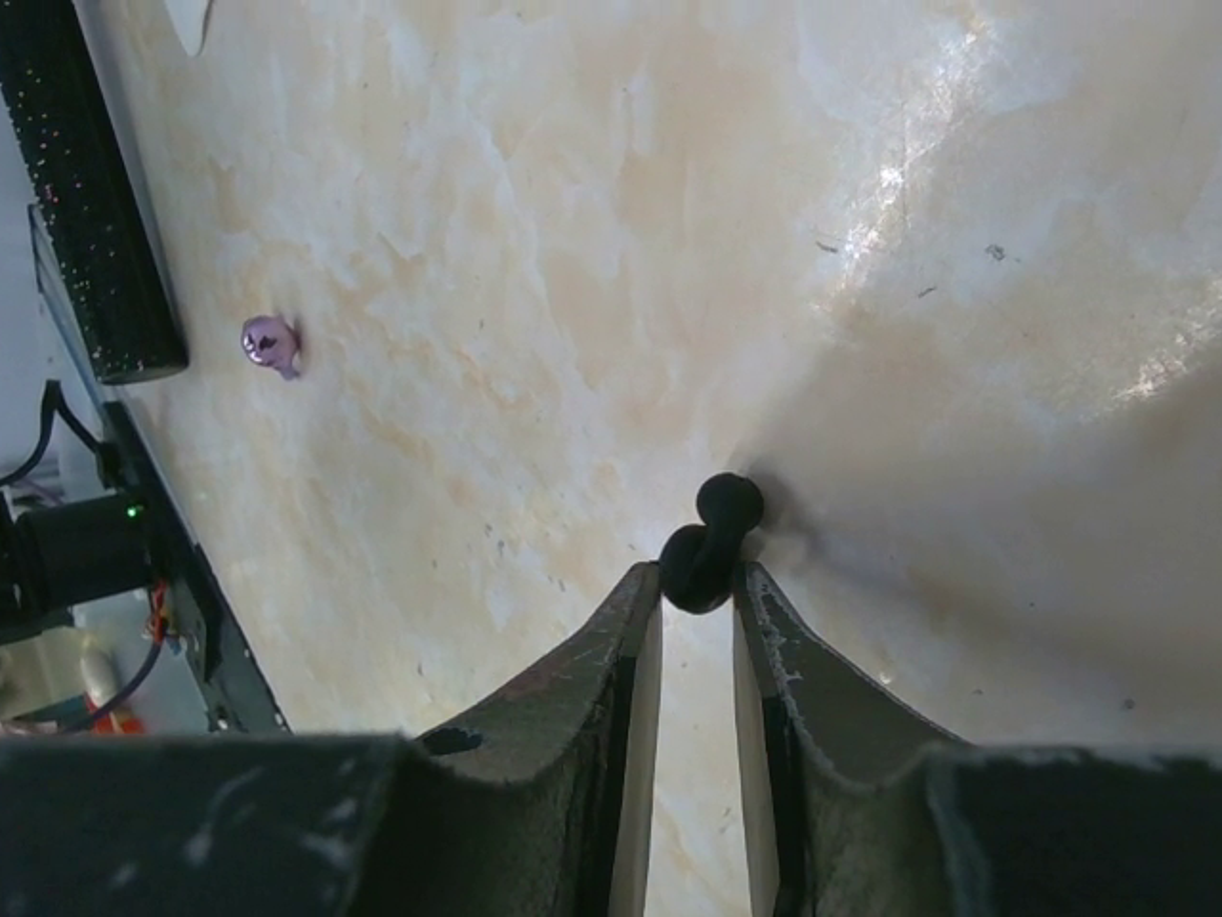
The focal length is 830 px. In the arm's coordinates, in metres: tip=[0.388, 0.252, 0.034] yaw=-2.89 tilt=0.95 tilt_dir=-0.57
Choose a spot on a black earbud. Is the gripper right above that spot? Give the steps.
Black earbud: at (699, 554)
Spot straight below the gripper: (698, 578)
Offset right in the image ≈ 0.001 m
Offset up in the image ≈ 0.005 m
Image right, in the arm's axes = (cos(yaw), sin(yaw)) = (cos(-2.89), sin(-2.89)) = (-0.969, -0.249)
Image up, in the arm's axes = (-sin(yaw), cos(yaw)) = (0.249, -0.969)
Move = offset right × image right + offset up × image up = 0.001 × (-0.969, -0.249) + 0.005 × (0.249, -0.969) = (0.000, -0.005) m
New position = tip + move = (0.388, 0.252) + (0.000, -0.005) = (0.388, 0.247) m
Length of the move = √(0.000² + (-0.005)²) = 0.005 m
Lined up (within 0.02 m)? 0.005 < 0.02, so yes
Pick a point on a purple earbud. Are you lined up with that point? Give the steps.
Purple earbud: at (266, 333)
Spot straight below the gripper: (698, 578)
Offset right in the image ≈ -0.229 m
Offset up in the image ≈ 0.031 m
Image right, in the arm's axes = (cos(yaw), sin(yaw)) = (cos(-2.89), sin(-2.89)) = (-0.969, -0.249)
Image up, in the arm's axes = (-sin(yaw), cos(yaw)) = (0.249, -0.969)
Move = offset right × image right + offset up × image up = -0.229 × (-0.969, -0.249) + 0.031 × (0.249, -0.969) = (0.230, 0.027) m
New position = tip + move = (0.388, 0.252) + (0.230, 0.027) = (0.618, 0.279) m
Length of the move = √(0.230² + 0.027²) = 0.232 m
Lined up (within 0.02 m)? 0.232 ≥ 0.02, so no
